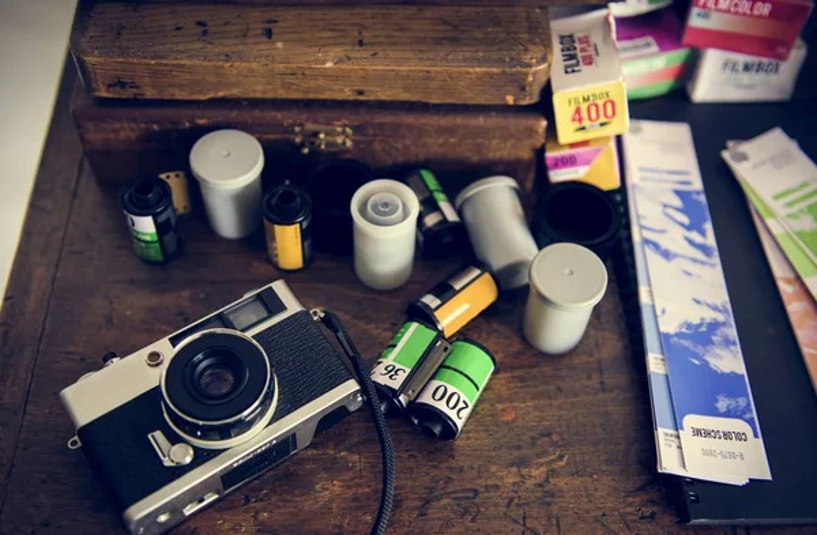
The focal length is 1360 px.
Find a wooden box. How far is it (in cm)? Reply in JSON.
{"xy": [313, 136], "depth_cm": 66.5}
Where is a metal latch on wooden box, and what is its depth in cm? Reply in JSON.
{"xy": [323, 138], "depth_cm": 66.5}
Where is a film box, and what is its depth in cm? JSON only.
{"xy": [587, 79], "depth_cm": 66.1}
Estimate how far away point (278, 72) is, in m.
0.640
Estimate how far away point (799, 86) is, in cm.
74.7
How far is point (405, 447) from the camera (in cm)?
62.1
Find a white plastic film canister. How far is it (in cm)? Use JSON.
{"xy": [499, 229], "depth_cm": 65.8}
